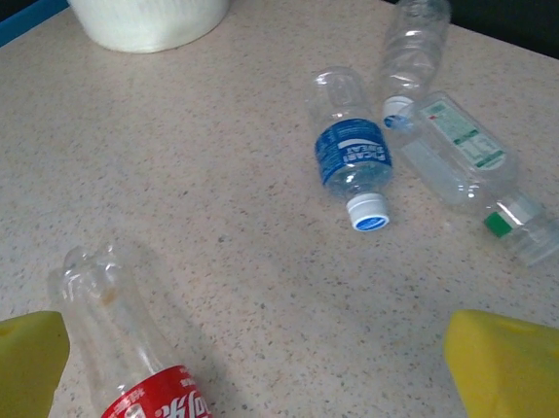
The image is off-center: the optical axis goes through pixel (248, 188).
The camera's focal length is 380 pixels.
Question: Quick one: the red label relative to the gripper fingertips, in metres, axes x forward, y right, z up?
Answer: (0.138, -0.051, -0.091)

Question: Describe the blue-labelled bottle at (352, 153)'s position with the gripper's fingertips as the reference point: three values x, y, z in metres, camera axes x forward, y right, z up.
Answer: (0.223, 0.084, 0.064)

